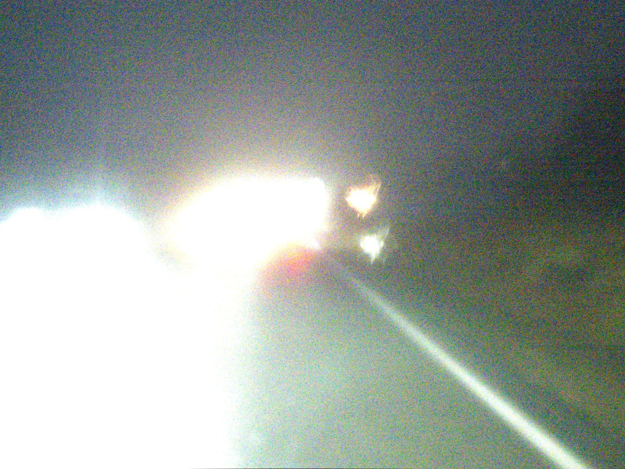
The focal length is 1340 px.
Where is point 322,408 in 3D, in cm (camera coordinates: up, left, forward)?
(-138, -8, 1069)

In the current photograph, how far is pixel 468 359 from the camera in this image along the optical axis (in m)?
13.9

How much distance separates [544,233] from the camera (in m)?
37.4

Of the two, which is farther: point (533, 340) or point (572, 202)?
point (572, 202)

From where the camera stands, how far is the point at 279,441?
8846mm

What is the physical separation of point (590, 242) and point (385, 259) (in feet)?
48.1

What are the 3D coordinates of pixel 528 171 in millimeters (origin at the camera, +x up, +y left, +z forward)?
(1745, -6056, 37627)

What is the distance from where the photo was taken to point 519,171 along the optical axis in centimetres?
3766

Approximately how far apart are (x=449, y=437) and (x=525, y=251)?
24458 millimetres

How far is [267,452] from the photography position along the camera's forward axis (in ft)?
27.9

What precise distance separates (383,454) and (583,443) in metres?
1.34

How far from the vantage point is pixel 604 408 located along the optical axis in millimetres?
11172

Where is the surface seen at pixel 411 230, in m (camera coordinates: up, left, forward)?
(0.14, -3.24, 43.71)

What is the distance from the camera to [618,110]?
29.5 meters

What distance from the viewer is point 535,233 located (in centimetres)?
3759

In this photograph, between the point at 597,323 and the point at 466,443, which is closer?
the point at 466,443

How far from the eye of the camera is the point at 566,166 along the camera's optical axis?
1361 inches

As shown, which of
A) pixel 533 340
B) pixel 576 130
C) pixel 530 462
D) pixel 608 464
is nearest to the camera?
pixel 608 464

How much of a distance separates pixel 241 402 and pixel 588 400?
9.98 feet

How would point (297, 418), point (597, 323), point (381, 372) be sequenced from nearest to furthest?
1. point (297, 418)
2. point (381, 372)
3. point (597, 323)

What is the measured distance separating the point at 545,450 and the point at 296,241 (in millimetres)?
45659

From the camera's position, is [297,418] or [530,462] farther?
[297,418]

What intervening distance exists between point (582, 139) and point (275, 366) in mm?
21896
